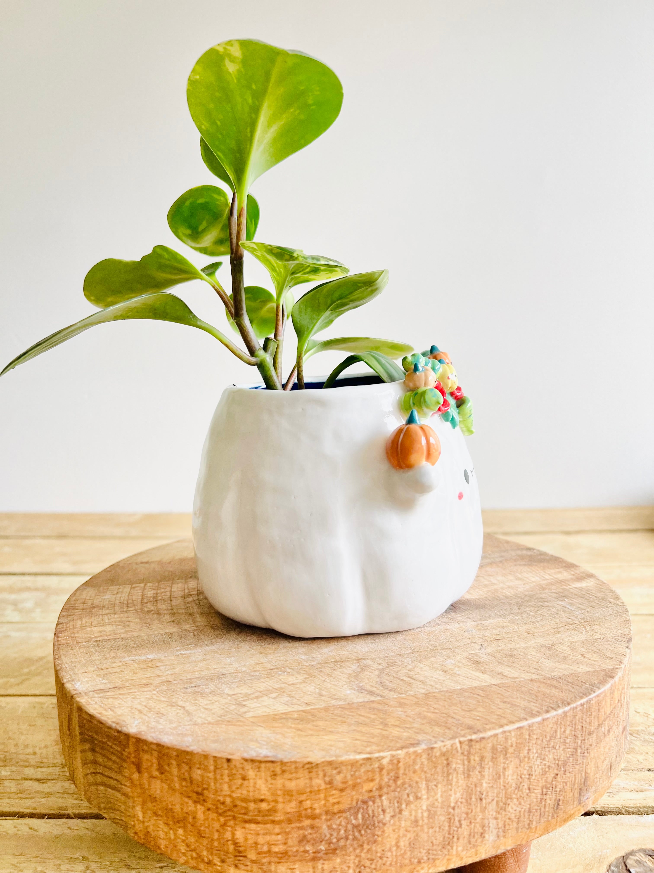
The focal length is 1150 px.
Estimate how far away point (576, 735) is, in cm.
42.1
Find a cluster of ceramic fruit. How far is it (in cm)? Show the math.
Pixel: (435, 389)
Edges: (409, 354), (469, 435)
Apparent size = sqrt((469 - 409)^2 + (435 - 354)^2) = 101 px
True size ≈ 4.3 cm
Distance = focal length * true size / apparent size = 1150 * 4.3 / 101 = 49.0 cm
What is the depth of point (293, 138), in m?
0.475
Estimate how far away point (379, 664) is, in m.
0.460
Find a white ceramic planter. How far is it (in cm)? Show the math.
Pixel: (331, 513)
Edges: (201, 477), (480, 555)
Apparent size = sqrt((480 - 201)^2 + (555 - 477)^2) = 290 px
True size ≈ 12.0 cm
Distance = focal length * true size / apparent size = 1150 * 12.0 / 290 = 47.6 cm
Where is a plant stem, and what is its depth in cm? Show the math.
Pixel: (240, 297)
Edges: (234, 192), (266, 386)
Apparent size = sqrt((266 - 234)^2 + (386 - 192)^2) = 197 px
True size ≈ 8.5 cm
Distance = focal length * true size / apparent size = 1150 * 8.5 / 197 = 49.6 cm
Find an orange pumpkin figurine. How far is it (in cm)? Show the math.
Pixel: (412, 444)
Edges: (388, 459), (433, 432)
Apparent size = sqrt((433 - 388)^2 + (459 - 432)^2) = 52 px
True size ≈ 2.1 cm
Distance = focal length * true size / apparent size = 1150 * 2.1 / 52 = 46.4 cm
